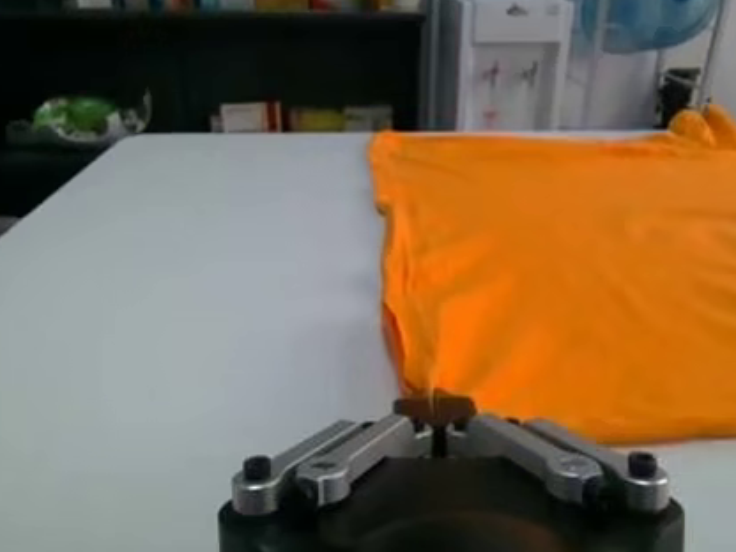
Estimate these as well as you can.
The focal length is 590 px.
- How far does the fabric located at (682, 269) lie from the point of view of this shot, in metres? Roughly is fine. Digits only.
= 0.36
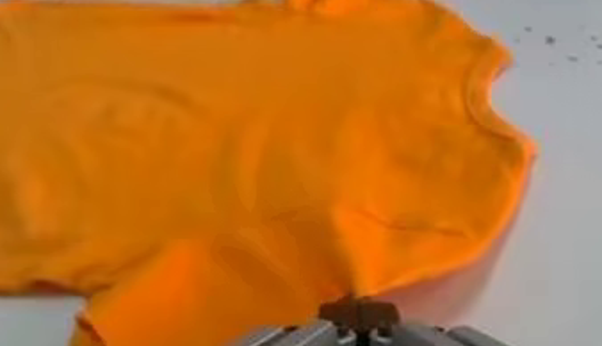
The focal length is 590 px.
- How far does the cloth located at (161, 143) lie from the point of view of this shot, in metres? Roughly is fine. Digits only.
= 0.41
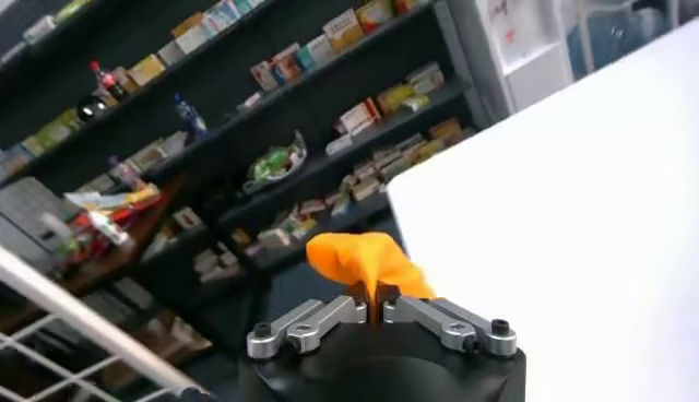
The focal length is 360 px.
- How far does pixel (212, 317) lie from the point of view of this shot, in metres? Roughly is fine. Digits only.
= 2.03
